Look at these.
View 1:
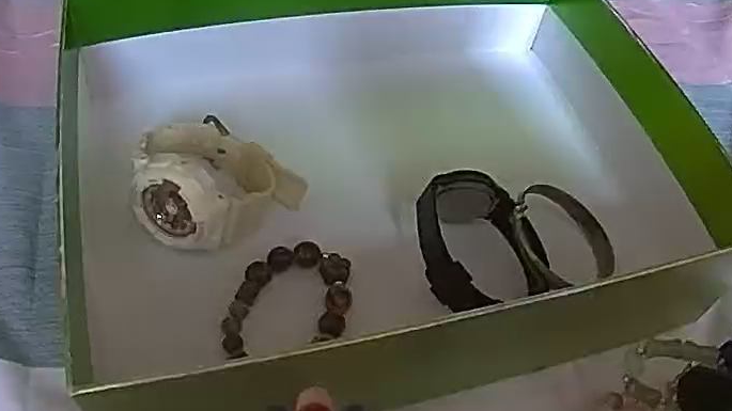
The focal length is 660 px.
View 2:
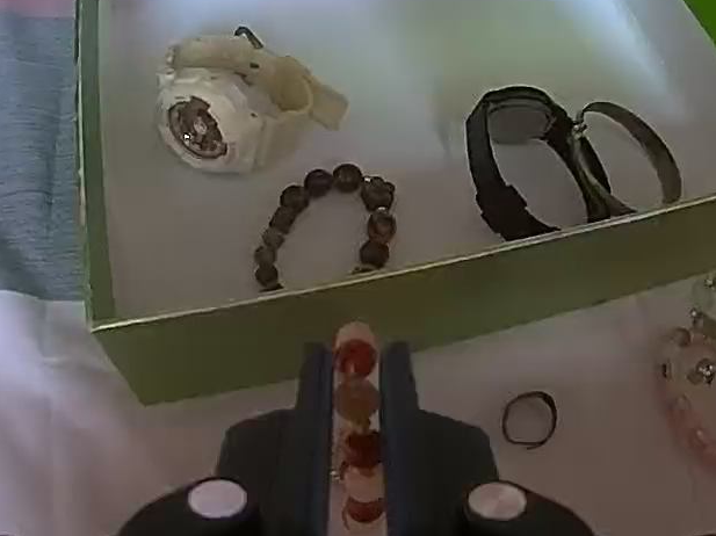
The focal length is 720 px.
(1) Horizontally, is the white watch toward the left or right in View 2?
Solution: left
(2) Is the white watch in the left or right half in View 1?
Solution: left
